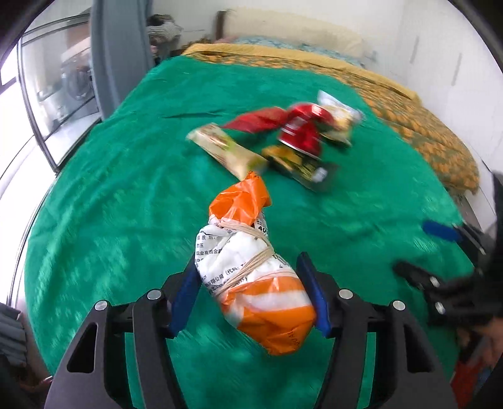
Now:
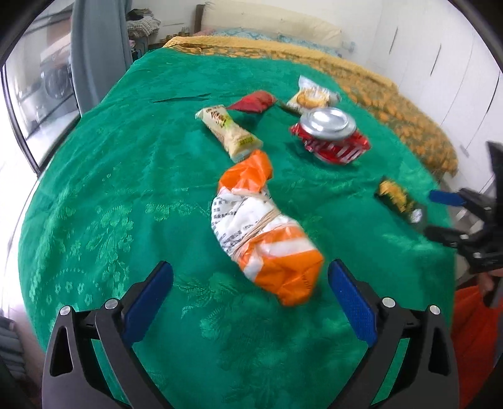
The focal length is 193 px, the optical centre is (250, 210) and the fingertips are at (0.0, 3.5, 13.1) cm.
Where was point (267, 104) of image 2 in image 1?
[278, 123]
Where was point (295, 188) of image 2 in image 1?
[304, 231]
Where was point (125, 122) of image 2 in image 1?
[134, 140]
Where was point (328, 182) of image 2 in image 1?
[343, 222]
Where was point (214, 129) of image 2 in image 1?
[214, 152]
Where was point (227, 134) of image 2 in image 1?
[231, 159]
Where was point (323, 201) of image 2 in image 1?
[336, 248]
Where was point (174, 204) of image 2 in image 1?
[170, 243]
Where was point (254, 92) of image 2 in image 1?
[264, 109]
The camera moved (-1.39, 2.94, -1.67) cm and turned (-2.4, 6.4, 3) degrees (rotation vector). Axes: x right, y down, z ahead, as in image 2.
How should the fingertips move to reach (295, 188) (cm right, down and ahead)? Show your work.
Match in image 1: (304, 231)
Lens distortion: small
With the camera's turn undone = (304, 231) rotated by (2.4, -6.4, -3) degrees = (282, 220)
Disparity in y = 220 - 188 = 32 px
Pixels from centre = 220 - 210 = 10 px
Depth = (focal length * move down - pixels from centre * move ahead) / disparity = (193 * 2.94 - 10 * (-1.67)) / 32 = (567.42 - (-16.7)) / 32 = 584.12 / 32 = 18.3 cm
Right of the camera ≈ 4.4 cm
Down from the camera ≈ -2.2 cm
From the fingertips = (right, down, depth) - fingertips = (4.4, -2.2, 18.3) - (0.0, 3.5, 13.1) = (4.4, -5.7, 5.2) cm
Is that point where the fingertips would close? no
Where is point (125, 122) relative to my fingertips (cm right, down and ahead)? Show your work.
Match in image 1: (134, 140)
Lens distortion: too large to triangulate
Depth by eye ≈ 21.7 cm
Right of the camera ≈ -18.3 cm
Down from the camera ≈ -13.0 cm
From the fingertips = (right, down, depth) - fingertips = (-18.3, -13.0, 21.7) - (0.0, 3.5, 13.1) = (-18.3, -16.5, 8.6) cm
Is that point where the fingertips would close? no
